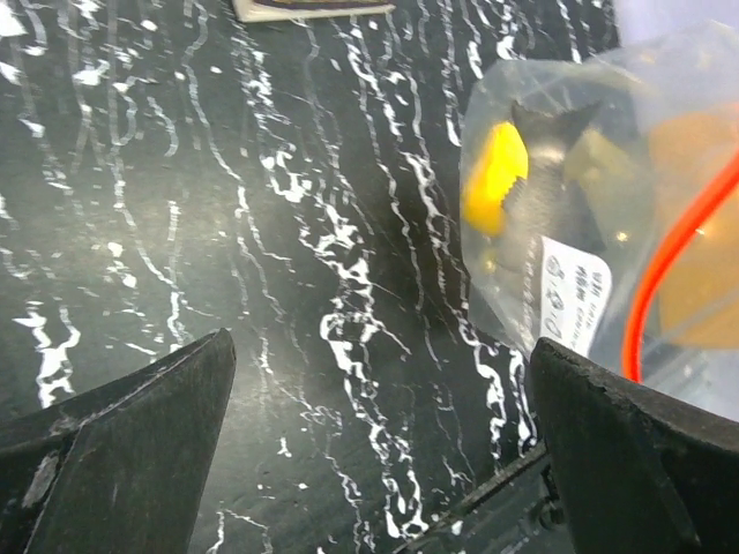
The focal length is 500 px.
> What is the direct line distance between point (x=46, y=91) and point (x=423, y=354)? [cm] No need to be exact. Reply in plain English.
Around 34cm, point to point.
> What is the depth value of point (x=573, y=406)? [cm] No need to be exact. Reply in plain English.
It's 11cm away.
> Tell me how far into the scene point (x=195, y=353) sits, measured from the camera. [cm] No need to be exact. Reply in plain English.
Maybe 12cm.
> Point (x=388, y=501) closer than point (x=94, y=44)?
no
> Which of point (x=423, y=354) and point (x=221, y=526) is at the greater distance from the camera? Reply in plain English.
My answer is point (x=423, y=354).
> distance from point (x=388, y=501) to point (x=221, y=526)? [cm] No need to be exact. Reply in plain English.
My estimate is 14cm.
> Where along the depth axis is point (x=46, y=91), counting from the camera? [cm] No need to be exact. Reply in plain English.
Its depth is about 31cm.
